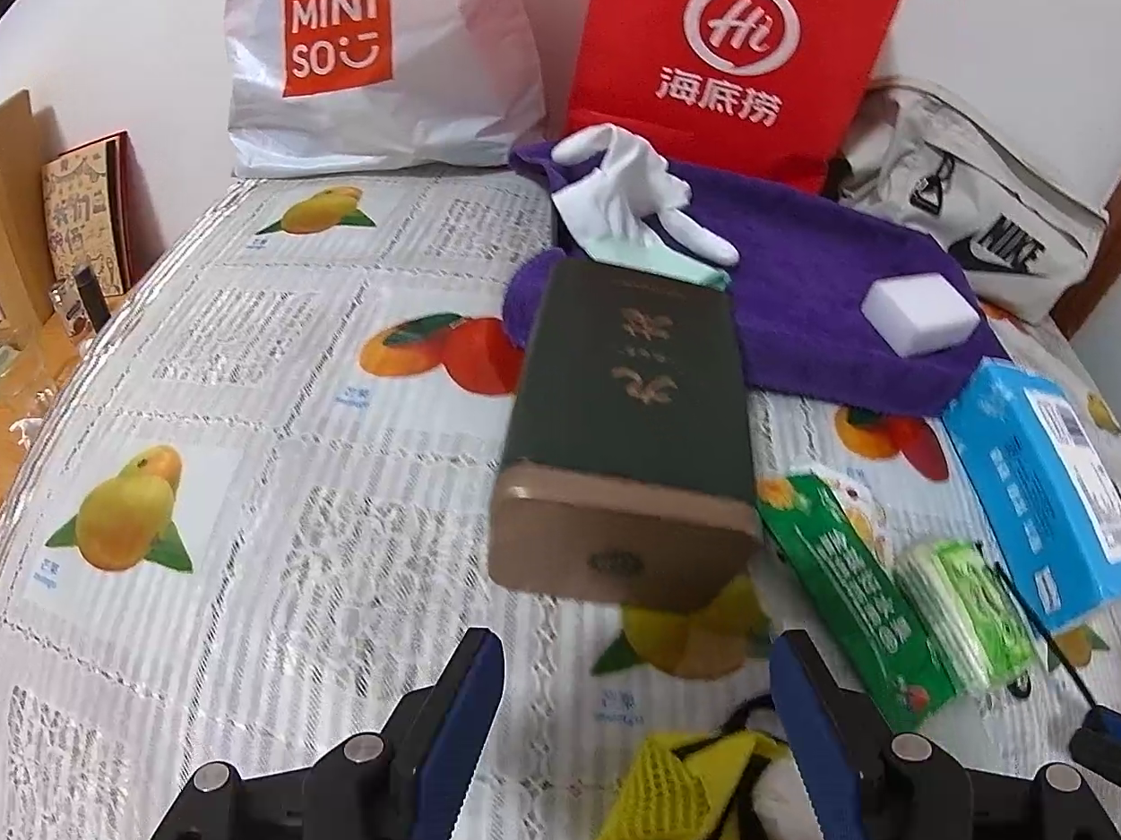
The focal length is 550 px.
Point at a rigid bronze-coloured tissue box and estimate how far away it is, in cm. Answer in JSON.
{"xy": [624, 493], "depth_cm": 15.1}
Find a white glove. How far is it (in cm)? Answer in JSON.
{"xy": [633, 186], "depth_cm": 29.3}
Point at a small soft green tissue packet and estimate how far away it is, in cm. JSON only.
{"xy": [867, 614], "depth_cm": 20.9}
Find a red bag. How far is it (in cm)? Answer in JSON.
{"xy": [713, 61], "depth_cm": 31.7}
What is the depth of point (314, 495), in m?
0.190
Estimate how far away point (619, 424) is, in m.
0.164
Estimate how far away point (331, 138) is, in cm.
28.5
